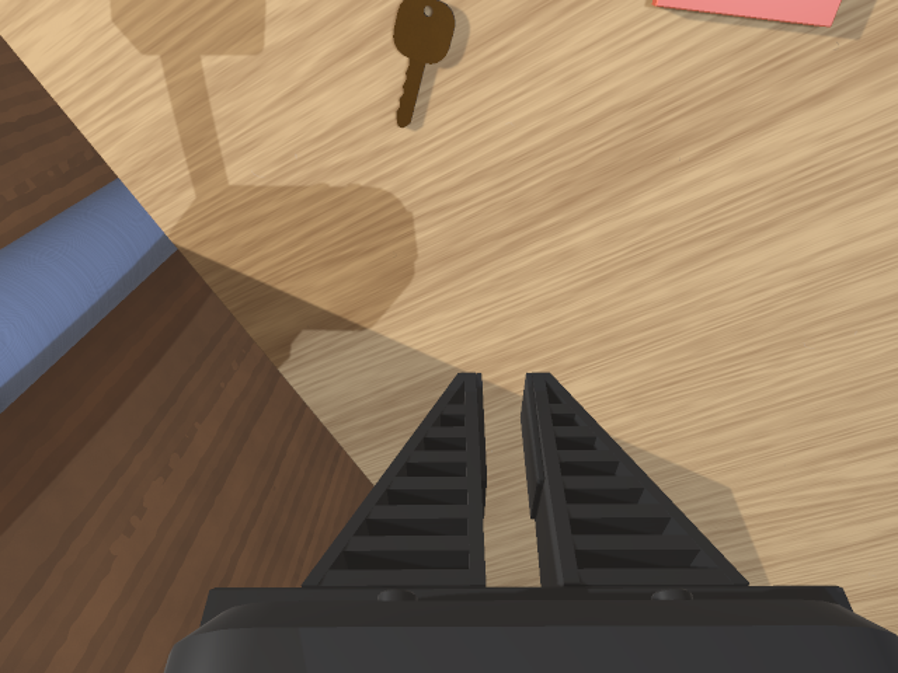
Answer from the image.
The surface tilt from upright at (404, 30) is 90 deg.
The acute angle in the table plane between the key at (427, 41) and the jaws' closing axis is 73 deg.
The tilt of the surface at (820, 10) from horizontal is 0 deg.
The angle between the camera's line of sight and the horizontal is 56 deg.
